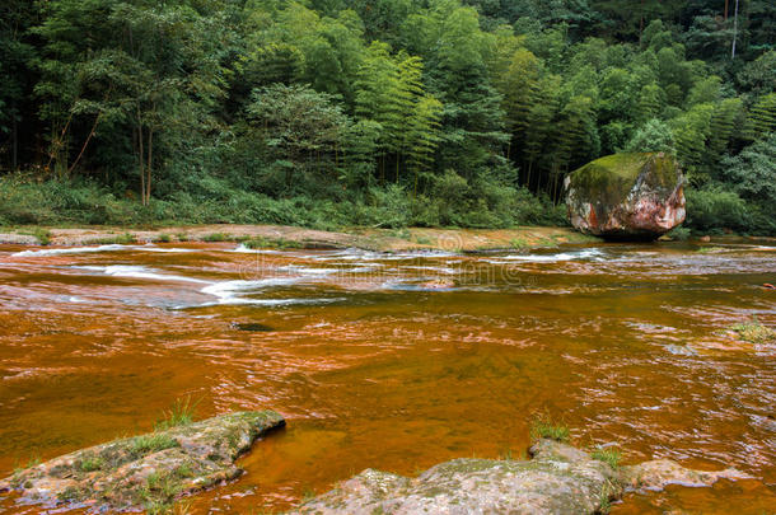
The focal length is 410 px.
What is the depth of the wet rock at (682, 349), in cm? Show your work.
Edges: (664, 348), (697, 351)
True size ~ 37.7 cm
Apparent size = sqrt((697 - 664)**2 + (351 - 348)**2) = 33 px
Depth = focal length * true size / apparent size = 410 * 37.7 / 33 = 468.4 cm
